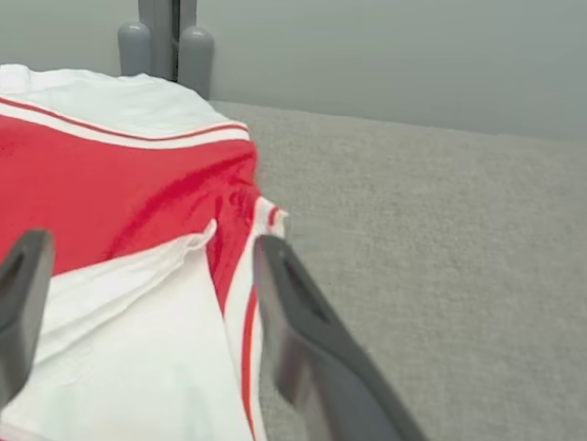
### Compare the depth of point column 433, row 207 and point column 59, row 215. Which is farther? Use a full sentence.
In terms of distance to the camera, between point column 433, row 207 and point column 59, row 215 the larger belongs to point column 433, row 207.

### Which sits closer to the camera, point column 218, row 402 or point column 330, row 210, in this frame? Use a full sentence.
Of point column 218, row 402 and point column 330, row 210, the shallower in depth is point column 218, row 402.

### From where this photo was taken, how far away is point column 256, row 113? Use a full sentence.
The camera's distance to point column 256, row 113 comes out to 33.5 centimeters.

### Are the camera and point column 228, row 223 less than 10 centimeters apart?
no

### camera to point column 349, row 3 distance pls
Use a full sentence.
The depth of point column 349, row 3 is 53.8 centimeters.

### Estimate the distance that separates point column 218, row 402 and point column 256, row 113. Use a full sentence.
Between point column 218, row 402 and point column 256, row 113, the distance is 20.0 centimeters.

